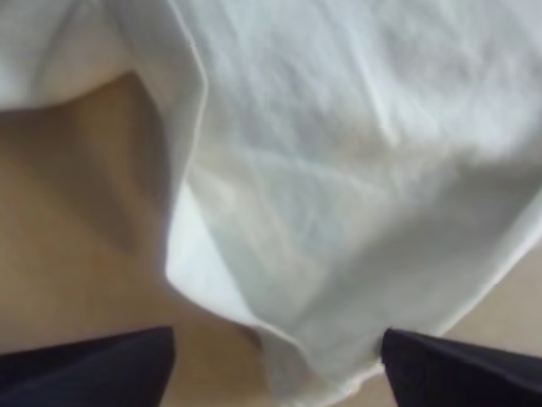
**Question:** Report the point-to-point distance between the spot at (41, 111) and the t-shirt located at (408, 47).
1: 307 millimetres 2: 120 millimetres 3: 192 millimetres
**Answer:** 2

**Question:** Depth estimate for the t-shirt located at (408, 47), please.
1: 106 millimetres 2: 202 millimetres
**Answer:** 1

**Question:** How much distance lies between the spot at (307, 168) and the spot at (149, 103), point to point?
1: 32 millimetres 2: 18 millimetres 3: 97 millimetres 4: 56 millimetres
**Answer:** 4

**Question:** How much distance lies between the spot at (121, 90) and the spot at (156, 207), point to point?
1: 40 millimetres 2: 19 millimetres
**Answer:** 1

